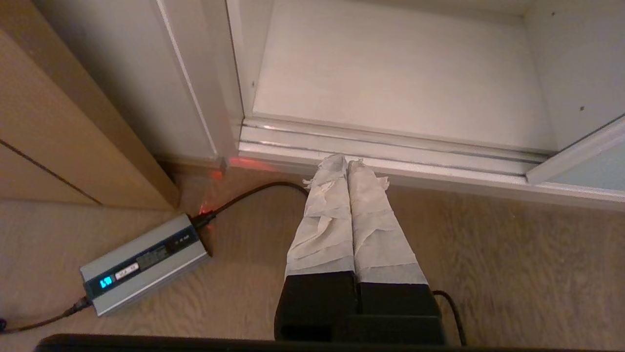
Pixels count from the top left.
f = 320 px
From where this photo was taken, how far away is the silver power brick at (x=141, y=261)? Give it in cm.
roughly 60.5cm
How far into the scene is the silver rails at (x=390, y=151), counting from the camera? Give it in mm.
roughly 742mm
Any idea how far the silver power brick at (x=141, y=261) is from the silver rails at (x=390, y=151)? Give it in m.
roughly 0.571m
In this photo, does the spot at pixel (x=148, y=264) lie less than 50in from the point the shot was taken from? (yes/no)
yes
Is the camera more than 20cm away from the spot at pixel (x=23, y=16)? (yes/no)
yes
